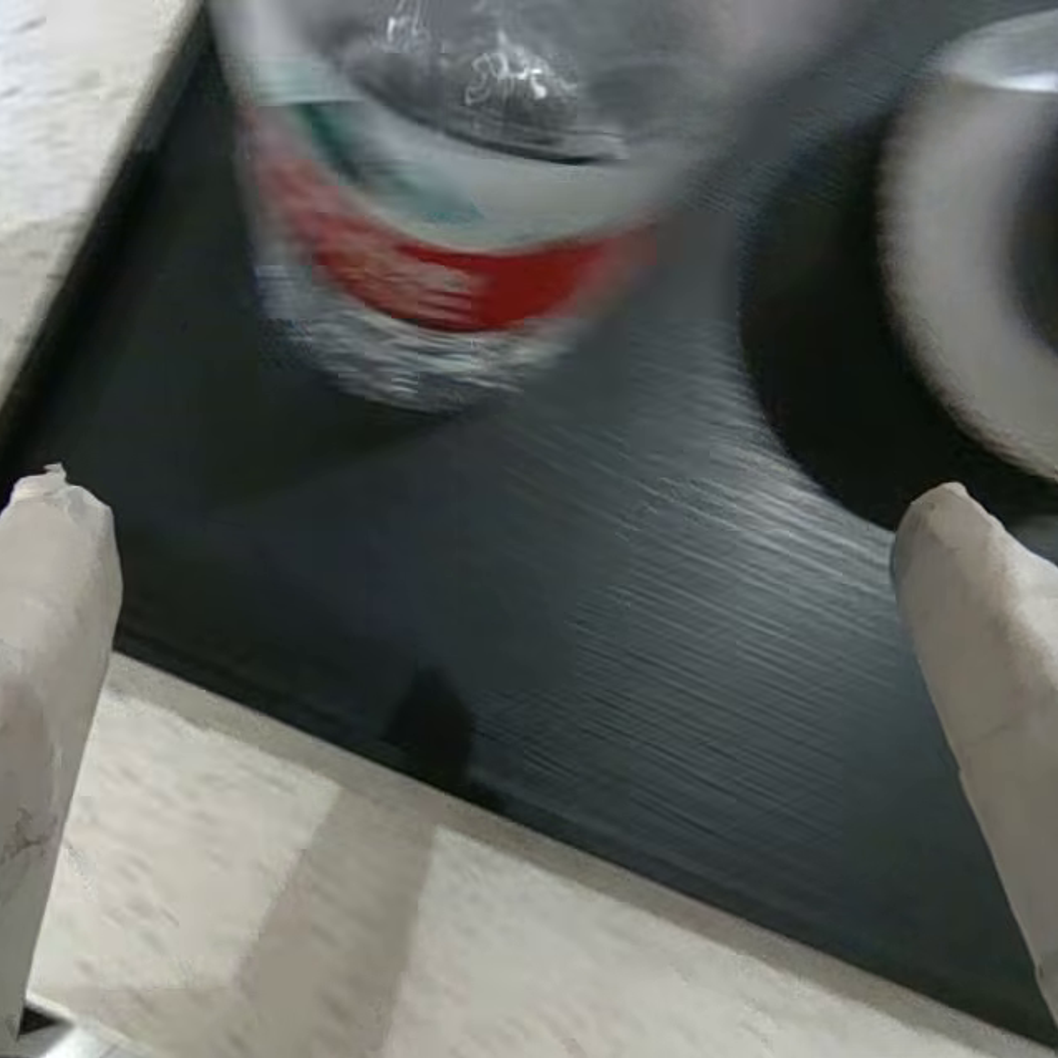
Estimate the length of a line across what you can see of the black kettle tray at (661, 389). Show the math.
Real size ≈ 16.2 cm
Edge pixels: (487, 806), (792, 80)
Size in pixels = √((792 - 487)² + (806 - 80)²) = 787 px
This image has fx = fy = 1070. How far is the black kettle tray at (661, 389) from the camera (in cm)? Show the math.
Distance = focal length · real size / size in pixels = 1070 · 16.2 / 787 = 22.0 cm
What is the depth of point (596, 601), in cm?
21.1
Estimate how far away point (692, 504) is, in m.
0.213
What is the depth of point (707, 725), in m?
0.210
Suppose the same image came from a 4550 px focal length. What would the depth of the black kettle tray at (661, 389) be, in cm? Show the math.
Distance = focal length · real size / size in pixels = 4550 · 16.2 / 787 = 93.7 cm
